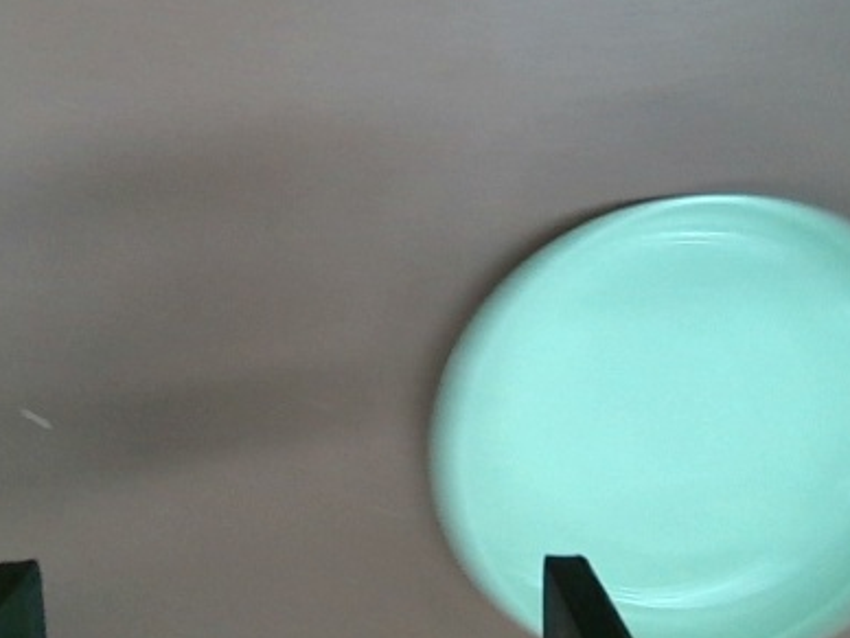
Should you shift left or right to be lined up with the green plate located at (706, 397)?
Answer: right
How far ahead, along the approach direction, is the green plate from the gripper fingers in cm? Just the number.
Answer: 17.8
